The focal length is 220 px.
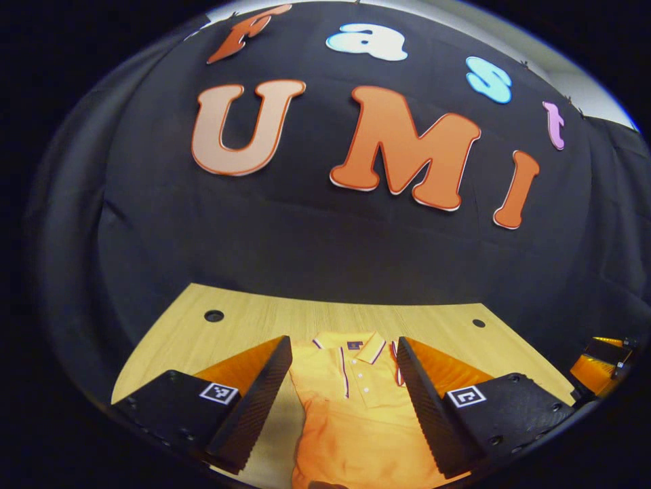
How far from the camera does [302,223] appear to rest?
54.9 centimetres

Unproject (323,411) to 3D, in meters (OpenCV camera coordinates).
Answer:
(-0.015, 0.341, 0.282)

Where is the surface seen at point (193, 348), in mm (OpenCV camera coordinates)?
(-320, 270, 387)

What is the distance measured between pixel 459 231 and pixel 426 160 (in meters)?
0.273

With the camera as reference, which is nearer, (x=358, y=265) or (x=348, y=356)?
(x=348, y=356)

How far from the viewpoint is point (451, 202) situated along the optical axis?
52.8 cm

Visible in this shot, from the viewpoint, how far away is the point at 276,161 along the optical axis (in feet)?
1.572

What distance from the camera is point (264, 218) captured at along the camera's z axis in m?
0.539

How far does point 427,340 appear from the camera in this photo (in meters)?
0.525

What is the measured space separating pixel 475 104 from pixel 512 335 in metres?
0.911

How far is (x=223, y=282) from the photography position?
0.613 m

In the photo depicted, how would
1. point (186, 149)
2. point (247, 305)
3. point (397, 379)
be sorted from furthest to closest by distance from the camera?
1. point (247, 305)
2. point (186, 149)
3. point (397, 379)

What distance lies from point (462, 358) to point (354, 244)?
49.0 cm

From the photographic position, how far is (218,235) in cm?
54.9

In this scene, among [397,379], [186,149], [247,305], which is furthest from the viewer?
[247,305]

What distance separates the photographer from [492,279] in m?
0.666

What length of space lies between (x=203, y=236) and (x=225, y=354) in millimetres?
356

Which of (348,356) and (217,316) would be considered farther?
(217,316)

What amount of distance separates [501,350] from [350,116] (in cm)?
89.5

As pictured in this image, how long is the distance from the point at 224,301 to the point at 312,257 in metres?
0.315

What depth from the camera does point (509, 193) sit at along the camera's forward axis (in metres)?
0.506

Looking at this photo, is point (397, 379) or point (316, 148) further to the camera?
point (316, 148)

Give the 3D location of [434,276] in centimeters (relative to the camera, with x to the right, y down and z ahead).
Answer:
(36.0, 11.9, 64.8)
